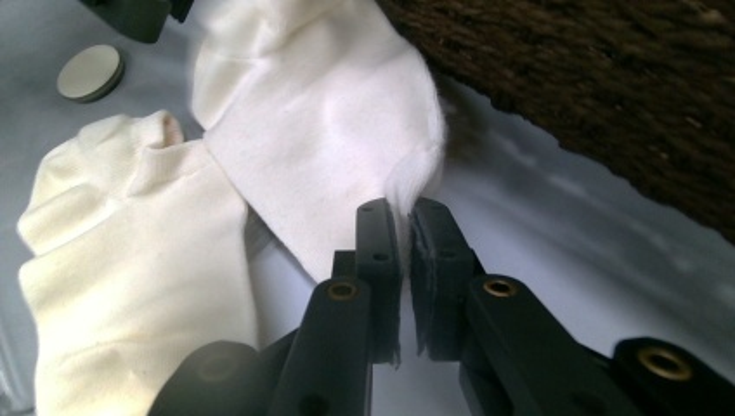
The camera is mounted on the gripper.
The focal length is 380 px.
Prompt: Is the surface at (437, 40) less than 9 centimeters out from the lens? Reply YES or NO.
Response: NO

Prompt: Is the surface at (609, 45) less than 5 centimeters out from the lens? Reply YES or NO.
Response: NO

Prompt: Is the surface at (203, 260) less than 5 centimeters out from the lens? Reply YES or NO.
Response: NO

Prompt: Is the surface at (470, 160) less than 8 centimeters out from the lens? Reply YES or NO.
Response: NO

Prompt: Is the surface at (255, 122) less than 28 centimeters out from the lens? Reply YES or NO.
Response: YES

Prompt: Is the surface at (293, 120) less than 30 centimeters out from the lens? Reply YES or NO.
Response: YES

